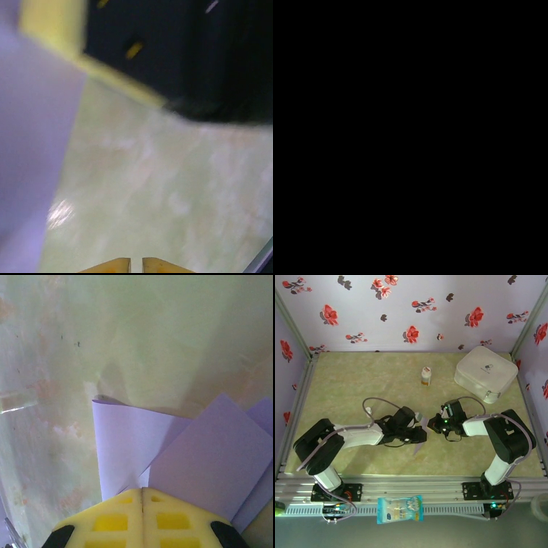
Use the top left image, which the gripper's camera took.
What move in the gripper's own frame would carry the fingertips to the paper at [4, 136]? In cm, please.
Left: 5.2 cm, then up: 2.8 cm, then forward: 3.2 cm
